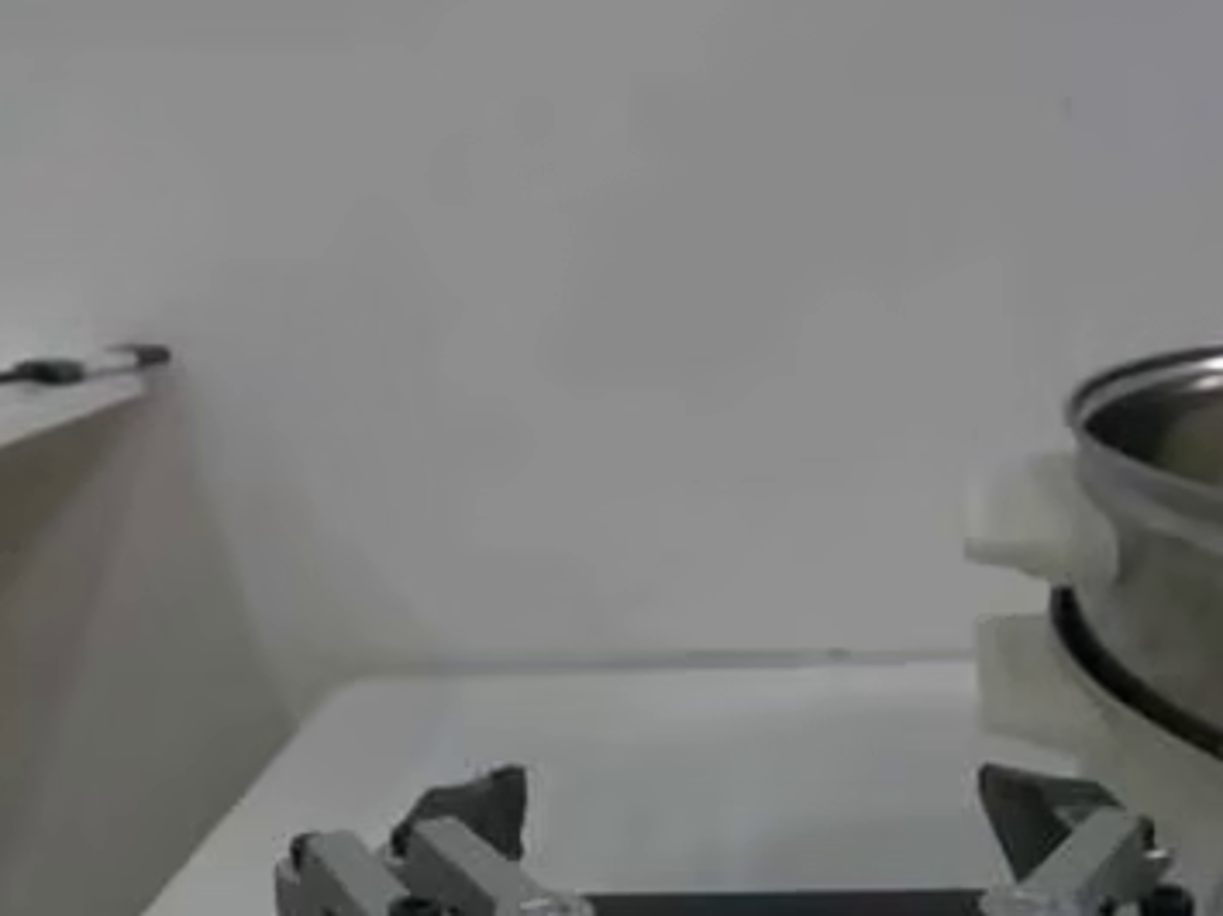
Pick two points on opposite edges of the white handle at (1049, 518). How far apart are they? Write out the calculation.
True size ≈ 4.0 cm
Edges: (969, 518), (1100, 518)
Apparent size = 1100 - 969 = 131 px
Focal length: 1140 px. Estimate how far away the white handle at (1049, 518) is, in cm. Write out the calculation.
Distance = focal length * true size / apparent size = 1140 * 4.0 / 131 = 34.8 cm
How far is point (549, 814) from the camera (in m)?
0.568
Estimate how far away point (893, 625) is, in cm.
70.3
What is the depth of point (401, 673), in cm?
73.9
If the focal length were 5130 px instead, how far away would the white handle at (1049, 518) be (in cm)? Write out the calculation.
Distance = focal length * true size / apparent size = 5130 * 4.0 / 131 = 156.6 cm
